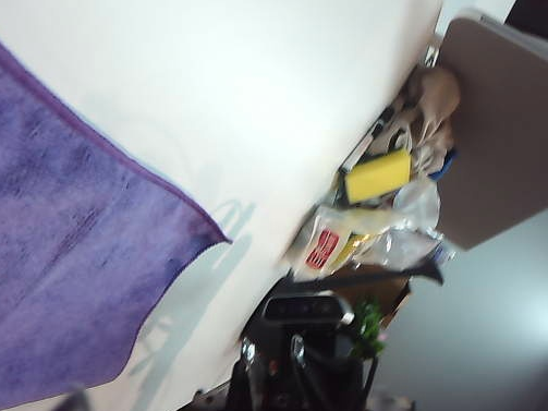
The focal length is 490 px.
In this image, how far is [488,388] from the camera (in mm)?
4195

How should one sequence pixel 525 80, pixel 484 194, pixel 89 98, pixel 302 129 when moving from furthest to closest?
pixel 484 194, pixel 525 80, pixel 302 129, pixel 89 98

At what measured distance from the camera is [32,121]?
0.593 ft

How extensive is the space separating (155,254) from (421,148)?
2.001 ft

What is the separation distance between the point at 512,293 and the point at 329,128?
4120mm

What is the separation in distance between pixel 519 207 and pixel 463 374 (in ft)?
12.31

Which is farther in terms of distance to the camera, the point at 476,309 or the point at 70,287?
the point at 476,309

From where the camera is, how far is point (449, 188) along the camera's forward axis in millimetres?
1089

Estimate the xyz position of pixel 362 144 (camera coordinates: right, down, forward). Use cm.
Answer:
(13.7, -9.5, 76.5)

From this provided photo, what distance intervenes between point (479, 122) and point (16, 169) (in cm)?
78.4

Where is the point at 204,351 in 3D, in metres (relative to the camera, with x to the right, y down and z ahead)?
(-0.098, 0.205, 0.694)

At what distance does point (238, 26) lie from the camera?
0.863 ft

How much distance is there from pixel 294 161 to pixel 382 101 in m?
0.28

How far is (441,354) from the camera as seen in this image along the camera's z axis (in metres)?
4.26

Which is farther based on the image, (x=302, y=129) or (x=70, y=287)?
(x=302, y=129)

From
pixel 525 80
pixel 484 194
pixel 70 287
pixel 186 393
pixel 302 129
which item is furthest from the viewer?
pixel 484 194

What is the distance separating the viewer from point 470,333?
4.20 m

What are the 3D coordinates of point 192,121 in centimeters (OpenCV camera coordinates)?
(-4.6, -4.8, 28.2)

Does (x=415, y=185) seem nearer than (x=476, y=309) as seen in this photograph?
Yes

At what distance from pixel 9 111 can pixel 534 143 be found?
2.577 feet

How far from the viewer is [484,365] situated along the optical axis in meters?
4.19

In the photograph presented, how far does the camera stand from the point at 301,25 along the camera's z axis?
32.8cm

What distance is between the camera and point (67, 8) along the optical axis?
0.543 feet
